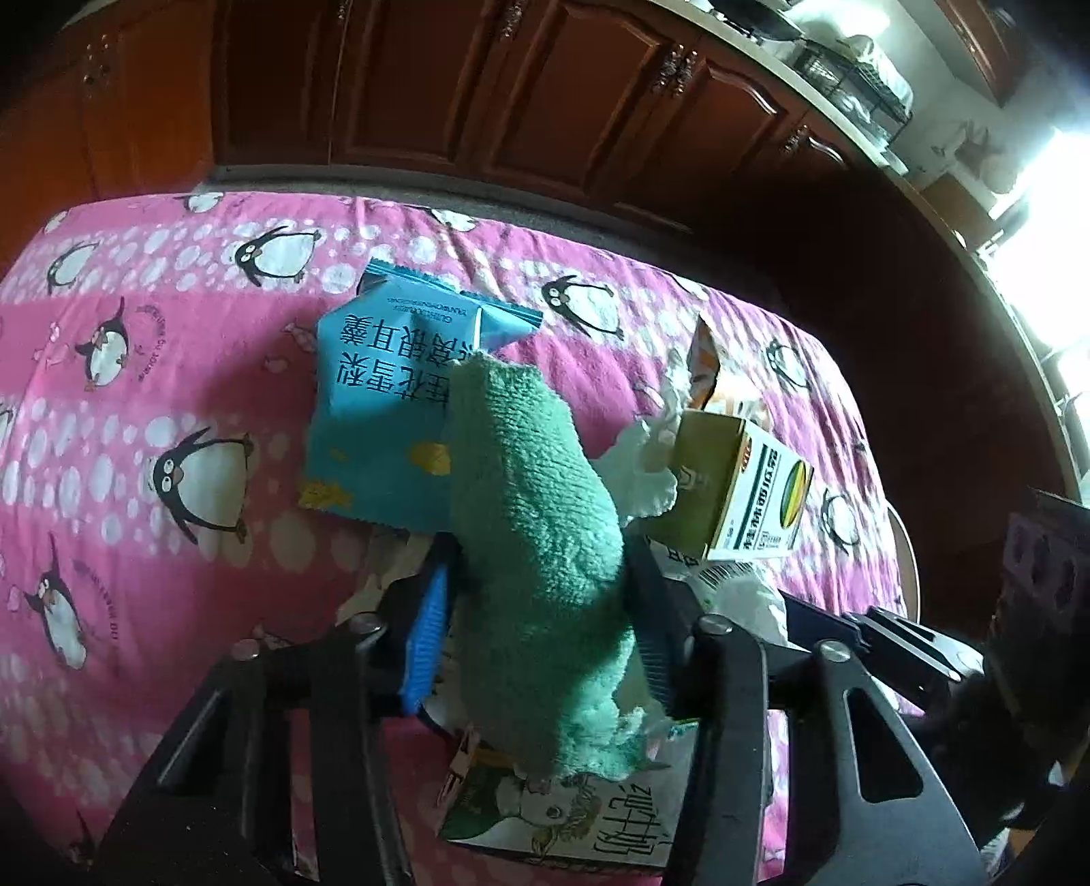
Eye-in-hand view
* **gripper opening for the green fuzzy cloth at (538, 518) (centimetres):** 4.0
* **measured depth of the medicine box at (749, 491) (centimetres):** 14.0
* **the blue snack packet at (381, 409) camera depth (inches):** 5.7
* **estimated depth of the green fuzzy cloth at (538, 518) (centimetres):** 10.2
